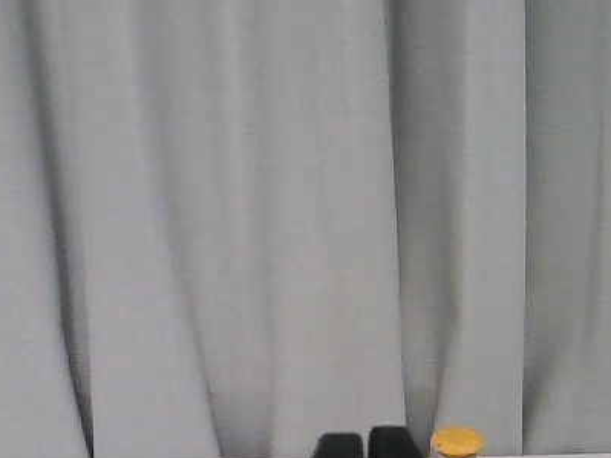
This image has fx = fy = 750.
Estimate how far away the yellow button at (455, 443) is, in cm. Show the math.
True size: about 3.8 cm
Edge pixels: (432, 443), (484, 443)
Size in the image = 484 - 432 = 52 px
Distance = focal length * true size / size in the image = 750 * 3.8 / 52 = 54.8 cm
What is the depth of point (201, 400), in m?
0.667
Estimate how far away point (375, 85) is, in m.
0.582
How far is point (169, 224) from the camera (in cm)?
61.4
